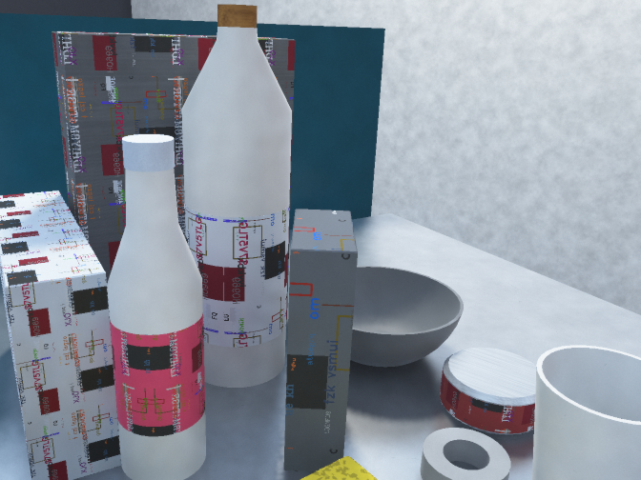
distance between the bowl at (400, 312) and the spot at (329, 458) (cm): 24.0
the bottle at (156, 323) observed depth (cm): 36.7
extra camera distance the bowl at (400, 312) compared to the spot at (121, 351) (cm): 25.8
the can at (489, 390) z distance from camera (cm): 47.3
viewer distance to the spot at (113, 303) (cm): 37.1
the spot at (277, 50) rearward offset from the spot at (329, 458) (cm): 12.1
